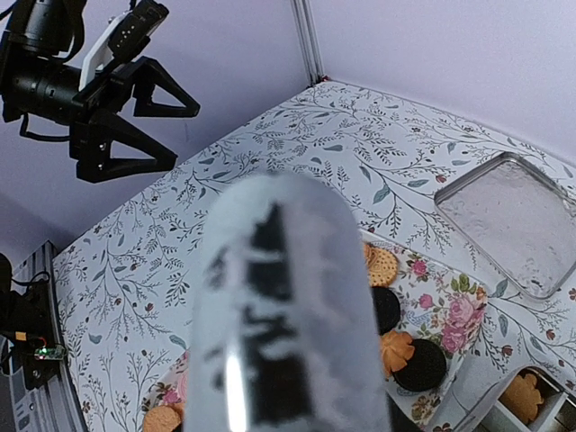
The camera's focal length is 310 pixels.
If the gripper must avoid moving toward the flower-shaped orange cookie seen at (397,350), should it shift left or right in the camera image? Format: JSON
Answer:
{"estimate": "left"}
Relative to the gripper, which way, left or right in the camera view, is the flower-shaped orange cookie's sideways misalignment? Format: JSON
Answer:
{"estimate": "right"}
